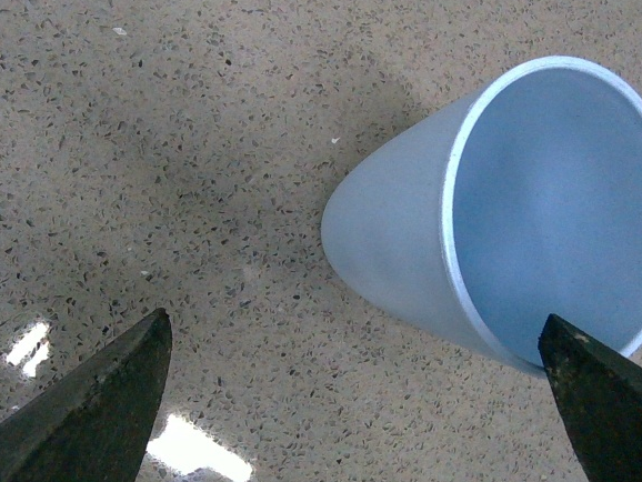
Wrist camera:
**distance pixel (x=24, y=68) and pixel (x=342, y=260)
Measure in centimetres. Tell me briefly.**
Roughly 13.2 cm in a straight line.

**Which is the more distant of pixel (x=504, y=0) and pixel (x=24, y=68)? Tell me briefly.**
It would be pixel (x=504, y=0).

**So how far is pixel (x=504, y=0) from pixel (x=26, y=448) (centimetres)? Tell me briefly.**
It's about 28.8 cm.

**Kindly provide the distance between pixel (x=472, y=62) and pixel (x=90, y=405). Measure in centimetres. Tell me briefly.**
Best guess: 23.6 cm.

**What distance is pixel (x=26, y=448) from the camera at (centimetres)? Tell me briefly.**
Roughly 6.0 cm.

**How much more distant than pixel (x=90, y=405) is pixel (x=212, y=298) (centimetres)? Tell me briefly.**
Close to 10.3 cm.

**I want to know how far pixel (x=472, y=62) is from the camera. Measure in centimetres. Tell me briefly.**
It's about 23.5 cm away.

